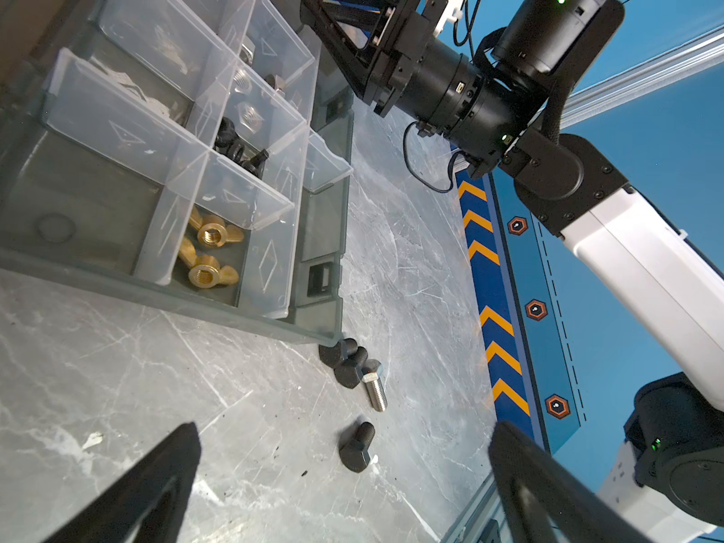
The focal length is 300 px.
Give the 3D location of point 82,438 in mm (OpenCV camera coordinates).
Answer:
(-135, 75, 141)

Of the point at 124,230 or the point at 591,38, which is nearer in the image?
the point at 124,230

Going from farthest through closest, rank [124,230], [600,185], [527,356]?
[527,356] → [600,185] → [124,230]

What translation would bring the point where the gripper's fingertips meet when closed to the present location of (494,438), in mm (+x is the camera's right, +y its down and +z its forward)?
(49, 2, 7)

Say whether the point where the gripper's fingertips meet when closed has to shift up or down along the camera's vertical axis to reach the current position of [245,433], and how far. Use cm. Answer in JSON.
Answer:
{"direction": "down", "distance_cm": 5.5}

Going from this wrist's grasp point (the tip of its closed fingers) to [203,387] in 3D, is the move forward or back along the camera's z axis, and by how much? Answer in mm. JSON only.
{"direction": "forward", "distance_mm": 97}

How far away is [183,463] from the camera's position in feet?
0.274

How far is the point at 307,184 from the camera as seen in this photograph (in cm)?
29.8

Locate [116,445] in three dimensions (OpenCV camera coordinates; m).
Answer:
(-0.127, 0.083, 0.151)

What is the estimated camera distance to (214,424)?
7.60 inches

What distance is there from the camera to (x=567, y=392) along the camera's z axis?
68.6 cm

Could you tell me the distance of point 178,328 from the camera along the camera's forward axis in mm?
186

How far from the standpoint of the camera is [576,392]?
67.8 cm

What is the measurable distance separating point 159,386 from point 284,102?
0.192 meters

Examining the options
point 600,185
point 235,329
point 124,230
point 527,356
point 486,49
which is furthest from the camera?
point 527,356

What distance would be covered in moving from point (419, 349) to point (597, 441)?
0.491m

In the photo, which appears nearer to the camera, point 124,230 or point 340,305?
point 124,230

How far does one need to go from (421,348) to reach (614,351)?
0.480m

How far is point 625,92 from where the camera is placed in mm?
673

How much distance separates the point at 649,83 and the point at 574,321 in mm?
486

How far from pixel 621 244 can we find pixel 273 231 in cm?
26.3

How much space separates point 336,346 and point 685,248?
0.274 m

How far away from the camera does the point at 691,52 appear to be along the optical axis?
2.003ft

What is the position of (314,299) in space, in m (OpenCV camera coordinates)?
(-0.041, 0.022, 0.253)

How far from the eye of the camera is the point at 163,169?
177mm

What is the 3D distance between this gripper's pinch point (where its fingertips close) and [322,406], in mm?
191
